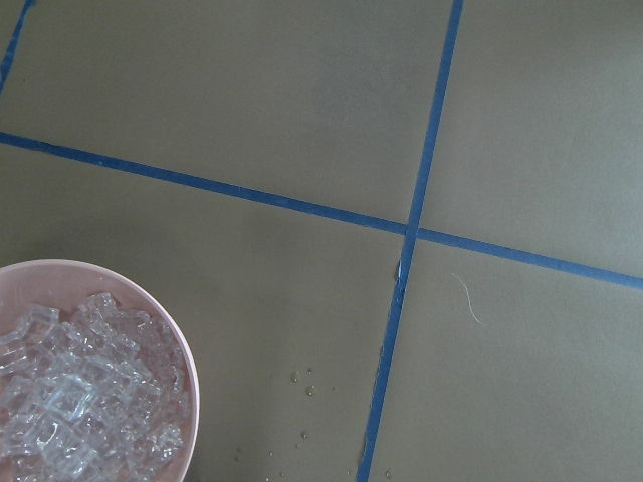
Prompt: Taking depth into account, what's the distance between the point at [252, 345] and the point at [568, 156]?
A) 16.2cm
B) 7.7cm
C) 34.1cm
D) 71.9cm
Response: C

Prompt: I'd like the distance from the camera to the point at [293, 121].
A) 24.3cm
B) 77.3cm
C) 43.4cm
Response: C

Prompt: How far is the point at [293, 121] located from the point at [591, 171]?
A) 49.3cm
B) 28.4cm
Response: B

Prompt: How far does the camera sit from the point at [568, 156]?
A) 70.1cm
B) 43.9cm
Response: B

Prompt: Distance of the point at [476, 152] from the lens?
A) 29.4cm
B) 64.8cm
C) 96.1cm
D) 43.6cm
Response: D

